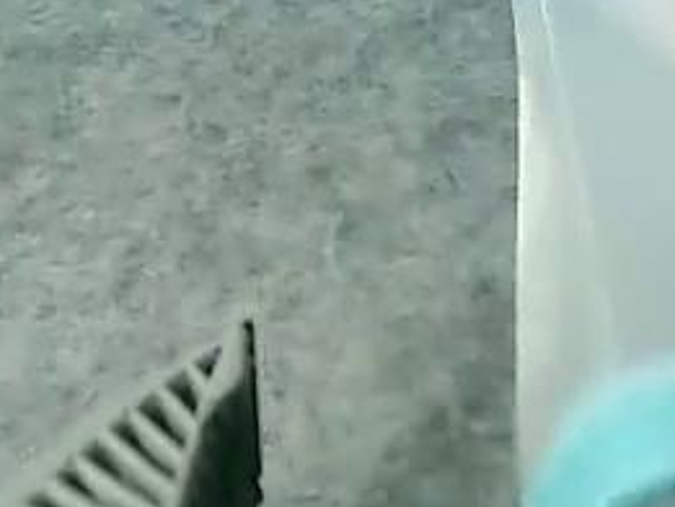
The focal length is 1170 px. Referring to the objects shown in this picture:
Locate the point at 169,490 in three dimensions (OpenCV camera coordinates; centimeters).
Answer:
(-1.4, 2.0, 10.1)

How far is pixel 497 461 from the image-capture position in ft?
0.703

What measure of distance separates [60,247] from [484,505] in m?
0.106

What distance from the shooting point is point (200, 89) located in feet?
0.902

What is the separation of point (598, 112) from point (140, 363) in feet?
0.334

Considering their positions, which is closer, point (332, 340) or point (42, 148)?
point (332, 340)

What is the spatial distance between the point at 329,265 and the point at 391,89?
0.163 ft

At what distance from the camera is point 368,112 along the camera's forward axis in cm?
26.5

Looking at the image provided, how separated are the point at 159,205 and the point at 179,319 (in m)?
0.030

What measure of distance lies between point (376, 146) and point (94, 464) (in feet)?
0.535

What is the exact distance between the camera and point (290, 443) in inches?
8.72

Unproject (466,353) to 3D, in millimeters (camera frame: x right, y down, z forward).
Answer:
(25, 19, 227)

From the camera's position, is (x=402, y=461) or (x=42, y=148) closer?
(x=402, y=461)

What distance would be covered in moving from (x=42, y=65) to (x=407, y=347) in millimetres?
120

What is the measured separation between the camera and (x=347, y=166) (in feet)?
0.841

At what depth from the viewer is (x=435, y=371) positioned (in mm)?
226

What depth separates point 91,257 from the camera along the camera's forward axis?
25.1 cm

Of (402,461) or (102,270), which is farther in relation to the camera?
(102,270)

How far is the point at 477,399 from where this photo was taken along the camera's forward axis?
8.72 inches

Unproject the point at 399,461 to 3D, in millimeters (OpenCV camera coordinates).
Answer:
(11, 38, 217)

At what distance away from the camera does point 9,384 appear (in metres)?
0.236
